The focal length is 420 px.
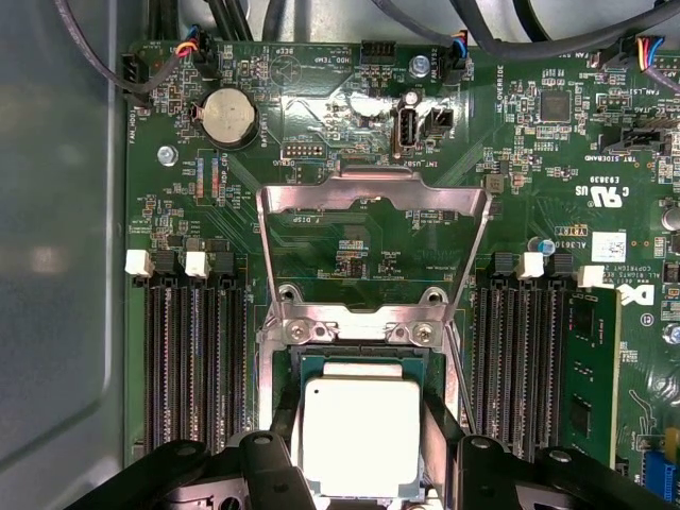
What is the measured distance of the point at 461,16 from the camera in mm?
128

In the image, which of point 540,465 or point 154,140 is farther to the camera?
point 154,140

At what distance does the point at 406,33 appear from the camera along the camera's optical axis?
17.1 centimetres

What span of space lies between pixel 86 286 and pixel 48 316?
0.80 inches

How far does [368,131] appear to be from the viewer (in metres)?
0.16

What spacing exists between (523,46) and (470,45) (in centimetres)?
2.0

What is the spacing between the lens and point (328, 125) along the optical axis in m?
0.16

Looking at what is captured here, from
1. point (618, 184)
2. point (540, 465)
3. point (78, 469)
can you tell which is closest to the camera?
point (540, 465)

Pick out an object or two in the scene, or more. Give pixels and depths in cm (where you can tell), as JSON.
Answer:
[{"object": "green motherboard", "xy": [351, 250], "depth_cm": 16.1}, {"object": "hinged bracket", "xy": [372, 193]}]

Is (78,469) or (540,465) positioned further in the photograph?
(78,469)

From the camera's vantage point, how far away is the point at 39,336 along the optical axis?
120mm

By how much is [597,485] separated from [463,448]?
0.03 metres

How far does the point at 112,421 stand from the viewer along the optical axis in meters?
0.16

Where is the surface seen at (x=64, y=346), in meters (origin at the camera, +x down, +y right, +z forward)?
(0.027, -0.086, 0.132)

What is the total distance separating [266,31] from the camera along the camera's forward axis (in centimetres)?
17.3

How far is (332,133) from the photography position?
160 mm

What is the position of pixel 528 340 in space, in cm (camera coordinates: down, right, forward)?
(2.9, 7.2, 15.9)

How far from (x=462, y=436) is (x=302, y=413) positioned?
61 millimetres
